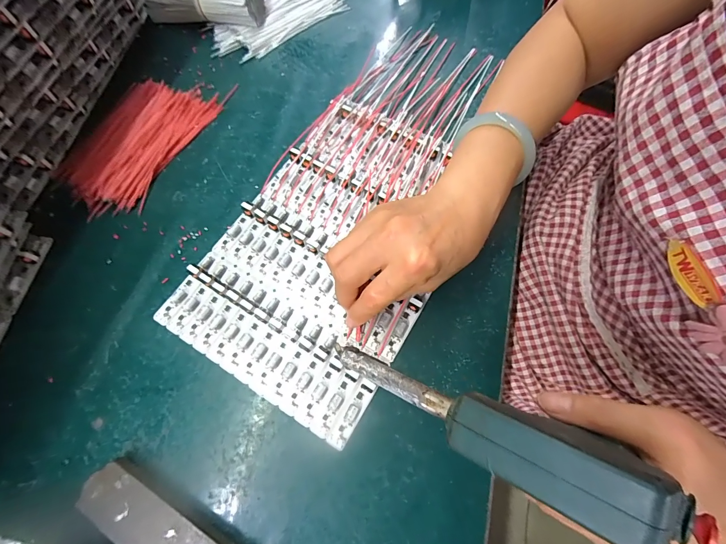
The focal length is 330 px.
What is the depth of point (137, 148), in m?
0.333
